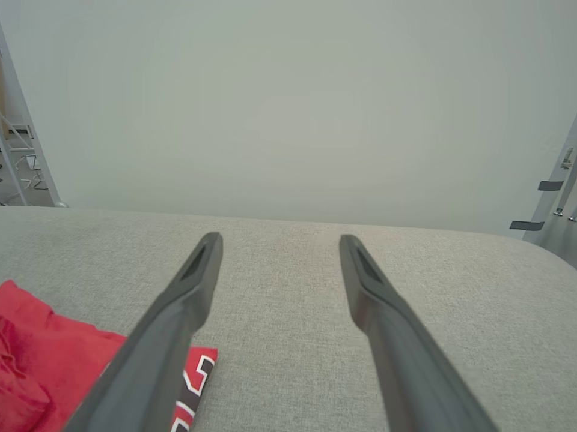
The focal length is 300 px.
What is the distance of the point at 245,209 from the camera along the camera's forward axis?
72.0 cm

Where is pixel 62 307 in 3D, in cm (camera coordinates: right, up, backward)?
(-22.9, -9.3, -28.0)

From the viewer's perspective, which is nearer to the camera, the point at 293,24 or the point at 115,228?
the point at 115,228

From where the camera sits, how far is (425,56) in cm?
52.9

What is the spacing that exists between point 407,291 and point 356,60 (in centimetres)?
42.5

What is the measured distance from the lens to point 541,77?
0.523 m

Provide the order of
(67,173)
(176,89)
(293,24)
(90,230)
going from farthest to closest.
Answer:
(67,173)
(176,89)
(293,24)
(90,230)

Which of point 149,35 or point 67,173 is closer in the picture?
point 149,35

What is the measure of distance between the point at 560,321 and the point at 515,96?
42.4 centimetres

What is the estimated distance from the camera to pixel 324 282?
0.333 m

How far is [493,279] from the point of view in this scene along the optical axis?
1.178 feet

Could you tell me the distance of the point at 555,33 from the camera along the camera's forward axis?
0.490 meters

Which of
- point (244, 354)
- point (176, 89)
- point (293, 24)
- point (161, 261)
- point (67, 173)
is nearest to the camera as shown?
point (244, 354)

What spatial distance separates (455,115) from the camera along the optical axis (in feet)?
1.865

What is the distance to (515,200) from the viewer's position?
636mm

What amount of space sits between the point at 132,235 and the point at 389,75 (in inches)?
20.38

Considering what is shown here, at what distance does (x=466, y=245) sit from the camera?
43.6 centimetres

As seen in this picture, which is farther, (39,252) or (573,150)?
(573,150)

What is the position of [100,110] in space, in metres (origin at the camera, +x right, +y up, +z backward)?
(-0.438, 0.246, -0.653)

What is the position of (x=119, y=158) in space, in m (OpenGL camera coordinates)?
(-0.421, 0.144, -0.705)

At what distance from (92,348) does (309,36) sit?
0.566m

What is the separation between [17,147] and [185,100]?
260.4 cm

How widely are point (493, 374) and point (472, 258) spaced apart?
7.52 inches
